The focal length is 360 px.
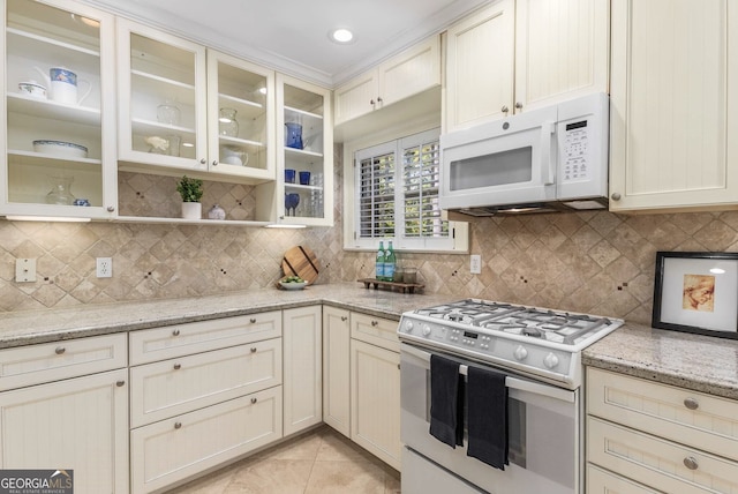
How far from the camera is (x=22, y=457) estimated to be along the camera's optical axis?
146cm

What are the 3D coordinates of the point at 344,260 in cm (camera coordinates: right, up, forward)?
(-22, -12, 325)

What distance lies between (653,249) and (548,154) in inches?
25.6

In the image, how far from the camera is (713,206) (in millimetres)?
1278

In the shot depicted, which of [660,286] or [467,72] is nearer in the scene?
[660,286]

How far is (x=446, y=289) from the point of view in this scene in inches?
94.7

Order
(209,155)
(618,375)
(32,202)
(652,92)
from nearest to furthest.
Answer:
(618,375) < (652,92) < (32,202) < (209,155)

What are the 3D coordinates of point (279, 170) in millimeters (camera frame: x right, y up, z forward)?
(-628, 539, 2537)

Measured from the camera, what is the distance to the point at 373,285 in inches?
109

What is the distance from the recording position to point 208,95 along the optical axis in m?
2.23

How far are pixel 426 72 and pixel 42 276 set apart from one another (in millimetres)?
2412

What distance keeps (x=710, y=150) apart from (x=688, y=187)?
0.13 meters

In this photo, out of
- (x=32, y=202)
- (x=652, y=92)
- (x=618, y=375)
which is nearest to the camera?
(x=618, y=375)

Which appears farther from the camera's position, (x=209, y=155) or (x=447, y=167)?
(x=209, y=155)

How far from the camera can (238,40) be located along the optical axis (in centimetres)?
230

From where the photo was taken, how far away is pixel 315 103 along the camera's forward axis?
2.78 meters

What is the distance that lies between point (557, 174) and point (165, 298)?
2.33 m

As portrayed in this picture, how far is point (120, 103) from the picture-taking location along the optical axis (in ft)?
6.32

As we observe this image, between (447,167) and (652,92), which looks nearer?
(652,92)

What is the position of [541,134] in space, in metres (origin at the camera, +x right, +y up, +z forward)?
(0.73, 0.47, 1.52)

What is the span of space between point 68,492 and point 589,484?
206 cm

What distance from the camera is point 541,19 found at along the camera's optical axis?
1.64 meters

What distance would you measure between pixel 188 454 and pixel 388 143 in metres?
2.40
